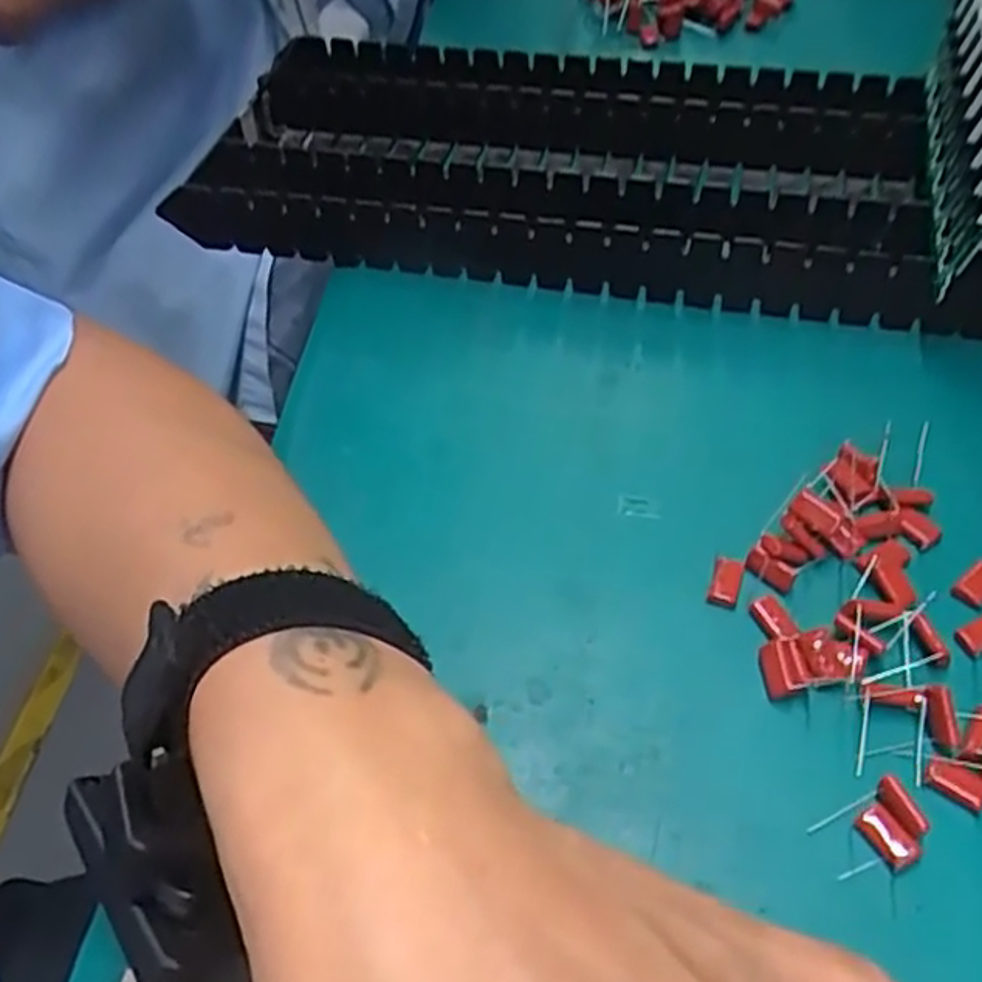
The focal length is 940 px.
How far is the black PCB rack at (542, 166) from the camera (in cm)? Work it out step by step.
Edges: (158, 210), (931, 263)
Real size ≈ 34.7 cm
Apparent size = √((931 - 158)² + (263 - 210)²) = 775 px
Depth = focal length × real size / apparent size = 940 × 34.7 / 775 = 42.1 cm
